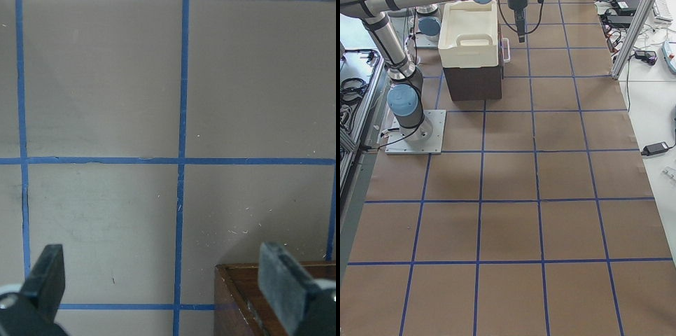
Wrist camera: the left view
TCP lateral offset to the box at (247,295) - 12.7 centimeters to the right
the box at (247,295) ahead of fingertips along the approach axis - 24.1 centimeters
